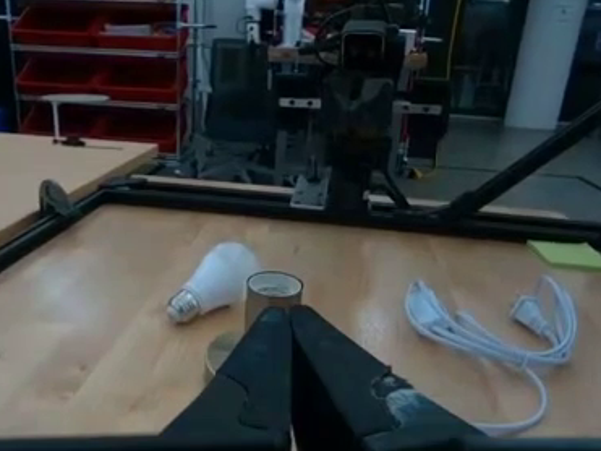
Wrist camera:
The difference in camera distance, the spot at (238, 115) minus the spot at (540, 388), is 3.162 meters.
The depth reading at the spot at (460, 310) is 0.546 meters.
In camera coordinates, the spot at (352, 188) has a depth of 0.760 meters.
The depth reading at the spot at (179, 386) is 0.375 meters.
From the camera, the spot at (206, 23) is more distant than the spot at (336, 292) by 3.214 meters.
